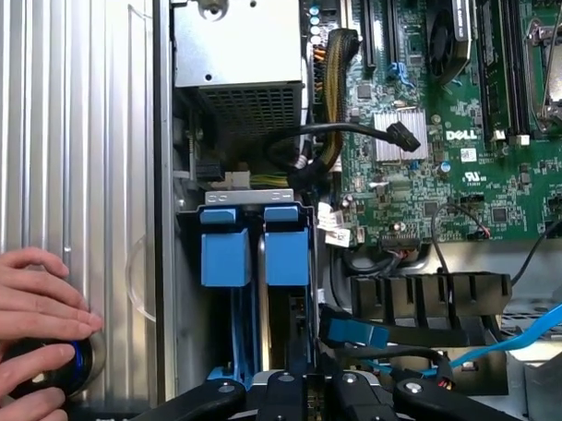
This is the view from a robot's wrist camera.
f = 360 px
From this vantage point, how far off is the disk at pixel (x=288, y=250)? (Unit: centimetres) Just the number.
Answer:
18.1
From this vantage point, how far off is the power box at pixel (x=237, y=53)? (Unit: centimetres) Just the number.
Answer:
18.1
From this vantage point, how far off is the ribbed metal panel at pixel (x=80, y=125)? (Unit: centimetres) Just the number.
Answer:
36.5
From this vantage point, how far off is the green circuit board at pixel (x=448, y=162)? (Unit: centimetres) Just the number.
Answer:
31.9
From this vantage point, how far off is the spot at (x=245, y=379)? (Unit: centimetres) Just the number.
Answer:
20.0
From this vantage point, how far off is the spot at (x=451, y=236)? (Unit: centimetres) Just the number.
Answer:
31.6
